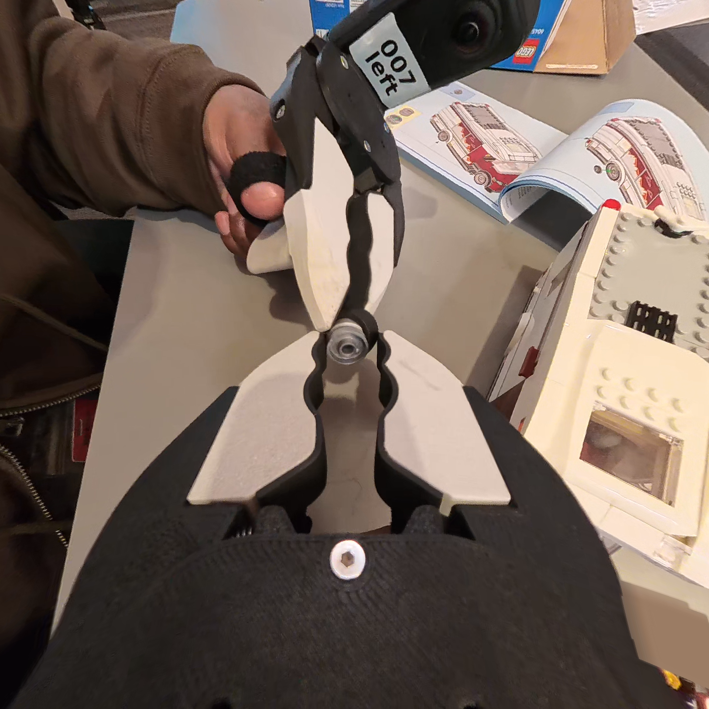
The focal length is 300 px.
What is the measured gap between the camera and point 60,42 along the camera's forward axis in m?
0.220

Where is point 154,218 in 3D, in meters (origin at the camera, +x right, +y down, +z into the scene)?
(-0.185, -0.126, 0.276)

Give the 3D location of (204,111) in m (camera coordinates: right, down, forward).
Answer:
(-0.101, -0.165, 0.201)

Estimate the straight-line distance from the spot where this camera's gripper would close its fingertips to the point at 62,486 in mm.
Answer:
222

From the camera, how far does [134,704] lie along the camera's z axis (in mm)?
37

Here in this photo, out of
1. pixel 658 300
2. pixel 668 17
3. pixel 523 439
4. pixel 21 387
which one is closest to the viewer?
pixel 523 439

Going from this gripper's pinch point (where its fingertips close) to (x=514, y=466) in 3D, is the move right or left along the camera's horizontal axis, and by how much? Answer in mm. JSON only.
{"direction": "right", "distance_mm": 39}

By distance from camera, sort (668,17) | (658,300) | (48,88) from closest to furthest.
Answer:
(658,300)
(48,88)
(668,17)

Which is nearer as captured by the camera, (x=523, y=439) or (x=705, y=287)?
(x=523, y=439)

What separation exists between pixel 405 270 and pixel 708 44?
0.480m

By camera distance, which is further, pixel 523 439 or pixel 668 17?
pixel 668 17

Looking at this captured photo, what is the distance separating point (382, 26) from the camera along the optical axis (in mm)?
143

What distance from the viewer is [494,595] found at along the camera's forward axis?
0.046m

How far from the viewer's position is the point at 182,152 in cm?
22.2

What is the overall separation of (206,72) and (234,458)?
0.883 ft

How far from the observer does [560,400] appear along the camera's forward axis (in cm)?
11.2

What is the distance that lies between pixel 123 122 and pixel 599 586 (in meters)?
0.342

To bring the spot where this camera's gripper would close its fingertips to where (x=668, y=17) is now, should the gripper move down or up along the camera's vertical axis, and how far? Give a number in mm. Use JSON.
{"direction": "up", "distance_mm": 407}

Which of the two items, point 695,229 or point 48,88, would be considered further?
point 48,88

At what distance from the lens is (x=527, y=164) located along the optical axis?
0.887 ft

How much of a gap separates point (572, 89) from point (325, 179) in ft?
1.235

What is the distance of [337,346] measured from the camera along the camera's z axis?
130 millimetres

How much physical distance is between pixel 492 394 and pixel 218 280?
22.2 centimetres

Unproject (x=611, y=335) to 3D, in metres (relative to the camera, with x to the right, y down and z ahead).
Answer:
(0.106, -0.008, 0.123)

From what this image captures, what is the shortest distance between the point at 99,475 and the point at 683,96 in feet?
2.029

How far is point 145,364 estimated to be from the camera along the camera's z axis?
21.5cm

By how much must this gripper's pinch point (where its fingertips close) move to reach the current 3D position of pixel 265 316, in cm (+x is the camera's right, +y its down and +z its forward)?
(-6.7, -2.1, 8.3)
